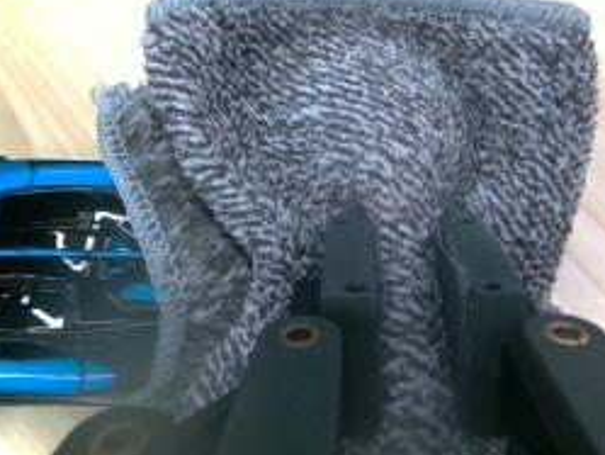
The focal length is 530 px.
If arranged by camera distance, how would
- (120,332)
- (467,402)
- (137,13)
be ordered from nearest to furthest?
(467,402) → (120,332) → (137,13)

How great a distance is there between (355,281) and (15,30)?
19.5 centimetres

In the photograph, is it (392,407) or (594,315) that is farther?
(594,315)

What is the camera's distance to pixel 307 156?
9.6 cm

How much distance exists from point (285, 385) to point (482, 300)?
2.9 centimetres

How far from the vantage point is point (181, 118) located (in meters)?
0.094

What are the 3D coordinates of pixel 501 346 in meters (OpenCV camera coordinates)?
(0.027, 0.016, 0.070)

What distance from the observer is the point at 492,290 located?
6.9cm

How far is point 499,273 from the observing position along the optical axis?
72 millimetres

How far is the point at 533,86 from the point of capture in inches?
3.60

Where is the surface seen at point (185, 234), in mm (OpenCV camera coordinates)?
(-20, 1, 95)

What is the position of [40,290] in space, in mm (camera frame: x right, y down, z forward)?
(-65, 16, 138)

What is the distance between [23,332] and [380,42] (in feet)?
0.360

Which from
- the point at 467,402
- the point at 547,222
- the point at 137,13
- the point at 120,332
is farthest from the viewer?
the point at 137,13

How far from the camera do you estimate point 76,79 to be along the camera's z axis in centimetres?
19.5

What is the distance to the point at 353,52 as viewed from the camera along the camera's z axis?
0.097 m

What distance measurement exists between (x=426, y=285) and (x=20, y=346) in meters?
0.104

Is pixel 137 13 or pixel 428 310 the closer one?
pixel 428 310

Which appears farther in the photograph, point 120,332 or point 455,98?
point 120,332

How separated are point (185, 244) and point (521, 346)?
0.187ft

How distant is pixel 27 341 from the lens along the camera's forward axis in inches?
5.37

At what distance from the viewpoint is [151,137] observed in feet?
0.323
